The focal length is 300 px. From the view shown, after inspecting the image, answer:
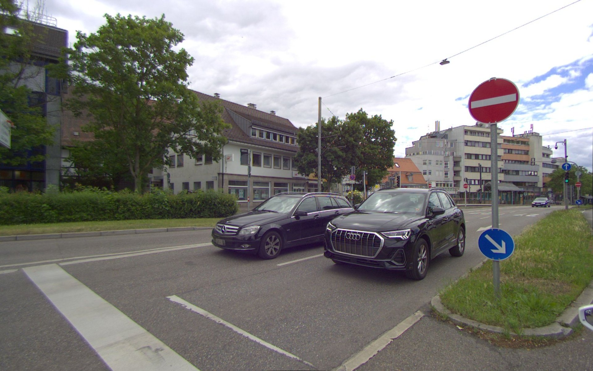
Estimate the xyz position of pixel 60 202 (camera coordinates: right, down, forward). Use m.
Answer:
(-10.44, 0.61, 13.31)

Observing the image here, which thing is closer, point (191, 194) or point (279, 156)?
point (191, 194)

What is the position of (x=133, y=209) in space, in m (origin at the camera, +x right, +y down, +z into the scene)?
(-8.24, 1.03, 15.20)

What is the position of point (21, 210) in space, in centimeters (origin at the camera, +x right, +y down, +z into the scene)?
(-1154, 91, 1266)

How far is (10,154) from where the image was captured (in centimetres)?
2063

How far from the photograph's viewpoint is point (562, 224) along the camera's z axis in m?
11.4

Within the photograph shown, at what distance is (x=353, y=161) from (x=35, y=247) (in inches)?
1166

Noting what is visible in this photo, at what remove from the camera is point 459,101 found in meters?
4.33

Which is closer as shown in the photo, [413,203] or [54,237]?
[413,203]

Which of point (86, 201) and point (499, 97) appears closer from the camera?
point (499, 97)

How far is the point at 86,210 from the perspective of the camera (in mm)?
14018

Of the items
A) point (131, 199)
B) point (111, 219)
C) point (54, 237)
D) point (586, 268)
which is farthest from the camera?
point (131, 199)

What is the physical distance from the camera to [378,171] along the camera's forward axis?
3602 centimetres

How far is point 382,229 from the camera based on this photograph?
5.06 m

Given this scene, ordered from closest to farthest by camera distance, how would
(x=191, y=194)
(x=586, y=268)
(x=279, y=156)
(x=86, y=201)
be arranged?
(x=586, y=268) → (x=86, y=201) → (x=191, y=194) → (x=279, y=156)

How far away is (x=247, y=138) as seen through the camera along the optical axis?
102 ft

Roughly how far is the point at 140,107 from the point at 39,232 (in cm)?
1730

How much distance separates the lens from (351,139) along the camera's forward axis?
1243 inches

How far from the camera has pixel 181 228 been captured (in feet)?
35.5

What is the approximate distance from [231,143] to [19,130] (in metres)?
16.0

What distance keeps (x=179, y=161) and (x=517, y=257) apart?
32.7 m

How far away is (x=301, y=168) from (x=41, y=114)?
854 inches

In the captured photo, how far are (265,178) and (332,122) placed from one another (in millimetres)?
9494
